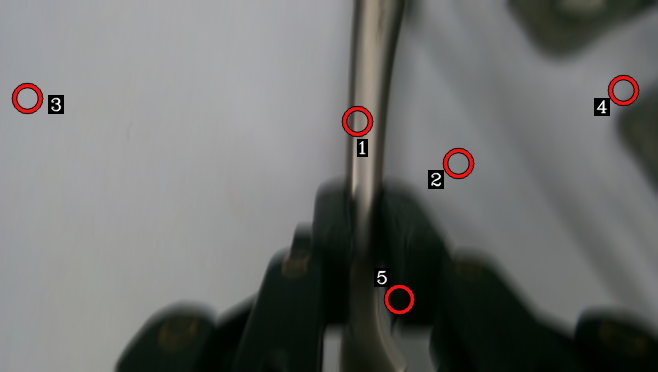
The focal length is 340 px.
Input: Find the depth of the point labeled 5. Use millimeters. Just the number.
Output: 75
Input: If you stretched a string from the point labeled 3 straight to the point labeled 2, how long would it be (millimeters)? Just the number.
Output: 158
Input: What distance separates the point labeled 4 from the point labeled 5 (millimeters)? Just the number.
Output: 106
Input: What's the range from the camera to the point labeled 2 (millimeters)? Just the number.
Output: 114
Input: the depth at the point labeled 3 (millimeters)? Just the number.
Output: 124
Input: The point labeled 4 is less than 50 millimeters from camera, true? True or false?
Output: False
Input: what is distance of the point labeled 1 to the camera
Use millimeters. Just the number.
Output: 91
